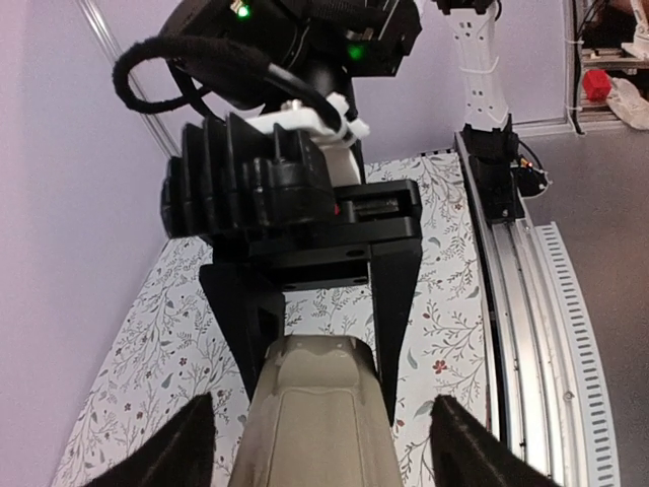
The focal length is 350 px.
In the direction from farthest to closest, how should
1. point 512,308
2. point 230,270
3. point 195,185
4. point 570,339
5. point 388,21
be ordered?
point 512,308 > point 570,339 > point 388,21 > point 230,270 > point 195,185

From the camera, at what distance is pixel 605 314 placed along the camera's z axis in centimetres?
34.4

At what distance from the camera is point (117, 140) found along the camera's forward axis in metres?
0.721

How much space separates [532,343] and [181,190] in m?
0.442

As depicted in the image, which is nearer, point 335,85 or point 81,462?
point 335,85

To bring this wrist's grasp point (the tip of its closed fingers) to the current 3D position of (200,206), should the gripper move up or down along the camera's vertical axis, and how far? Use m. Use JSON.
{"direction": "up", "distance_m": 0.059}

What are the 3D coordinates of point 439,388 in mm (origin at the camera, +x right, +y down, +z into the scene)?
(143, 181, 377)

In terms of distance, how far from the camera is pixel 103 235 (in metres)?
0.669

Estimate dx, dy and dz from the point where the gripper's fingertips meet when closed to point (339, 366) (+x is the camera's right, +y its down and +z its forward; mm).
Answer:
(6, -3, 31)

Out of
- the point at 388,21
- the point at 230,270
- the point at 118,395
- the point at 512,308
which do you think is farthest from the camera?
the point at 118,395

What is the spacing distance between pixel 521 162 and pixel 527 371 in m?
0.406

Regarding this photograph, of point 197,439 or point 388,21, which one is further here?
point 388,21

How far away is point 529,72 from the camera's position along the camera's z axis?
594 millimetres

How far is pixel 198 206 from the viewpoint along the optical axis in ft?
0.231

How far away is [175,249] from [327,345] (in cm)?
74.7

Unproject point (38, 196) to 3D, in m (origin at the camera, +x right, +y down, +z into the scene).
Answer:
(-0.554, -0.083, 0.518)

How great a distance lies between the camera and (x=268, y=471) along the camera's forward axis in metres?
0.080

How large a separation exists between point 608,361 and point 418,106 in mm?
625

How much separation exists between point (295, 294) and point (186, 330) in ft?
0.728

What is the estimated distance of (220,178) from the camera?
0.070 m

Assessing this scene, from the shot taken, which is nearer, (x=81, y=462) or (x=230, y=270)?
(x=230, y=270)

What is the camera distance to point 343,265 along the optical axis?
17.5 centimetres

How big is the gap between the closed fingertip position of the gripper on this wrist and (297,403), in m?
0.015

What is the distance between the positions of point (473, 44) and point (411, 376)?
0.434m

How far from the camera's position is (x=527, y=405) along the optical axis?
317 mm

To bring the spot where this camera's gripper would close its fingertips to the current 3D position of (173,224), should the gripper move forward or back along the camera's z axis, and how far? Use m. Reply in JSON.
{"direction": "back", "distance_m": 0.022}

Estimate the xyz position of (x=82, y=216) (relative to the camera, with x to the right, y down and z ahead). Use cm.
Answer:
(-51.0, -4.7, 61.9)
